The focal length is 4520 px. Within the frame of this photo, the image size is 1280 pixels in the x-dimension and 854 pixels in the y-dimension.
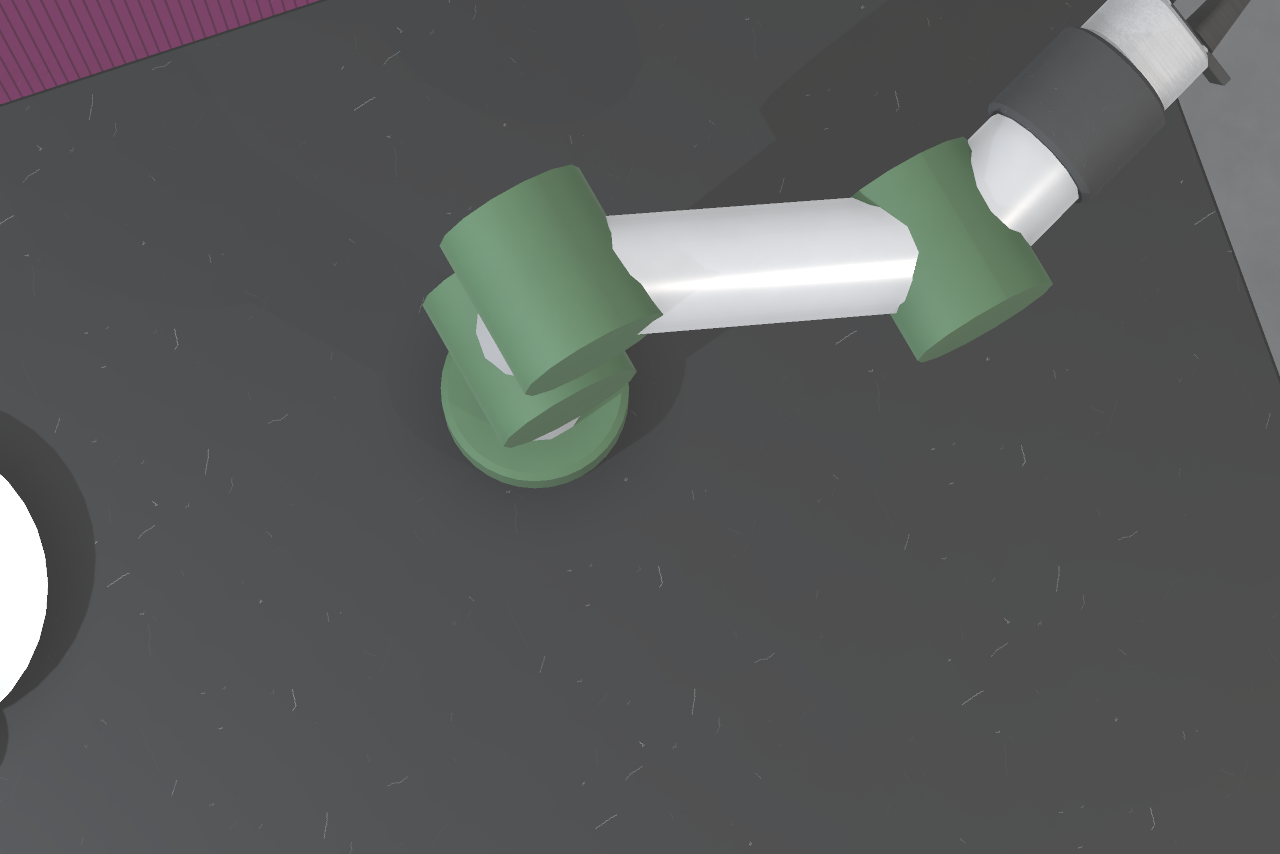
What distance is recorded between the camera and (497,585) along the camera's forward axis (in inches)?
101.48

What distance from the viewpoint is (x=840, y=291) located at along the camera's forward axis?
7.582 ft

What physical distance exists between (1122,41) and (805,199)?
317mm

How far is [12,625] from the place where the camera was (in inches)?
100.62

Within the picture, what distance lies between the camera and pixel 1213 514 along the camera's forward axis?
258.6cm

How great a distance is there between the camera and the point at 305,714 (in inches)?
100.99

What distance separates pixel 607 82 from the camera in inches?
103.37

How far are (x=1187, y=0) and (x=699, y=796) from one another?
1.168 m

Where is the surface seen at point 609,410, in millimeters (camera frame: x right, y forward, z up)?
(-17, 2559, 9)

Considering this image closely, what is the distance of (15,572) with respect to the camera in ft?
8.402

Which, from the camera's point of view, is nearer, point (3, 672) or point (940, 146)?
point (940, 146)

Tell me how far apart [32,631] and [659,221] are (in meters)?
0.482

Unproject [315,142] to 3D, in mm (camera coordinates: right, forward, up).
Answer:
(-188, 2619, 165)

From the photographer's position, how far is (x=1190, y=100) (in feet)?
11.495

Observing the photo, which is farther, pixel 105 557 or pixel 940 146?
pixel 105 557

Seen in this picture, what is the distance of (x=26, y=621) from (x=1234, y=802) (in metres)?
0.690

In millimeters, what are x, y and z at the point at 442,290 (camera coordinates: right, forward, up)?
(-104, 2387, 72)

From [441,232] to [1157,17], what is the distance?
47.4cm

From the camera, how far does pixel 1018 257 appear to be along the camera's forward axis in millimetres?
2322

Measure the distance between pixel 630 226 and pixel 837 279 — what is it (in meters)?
0.111
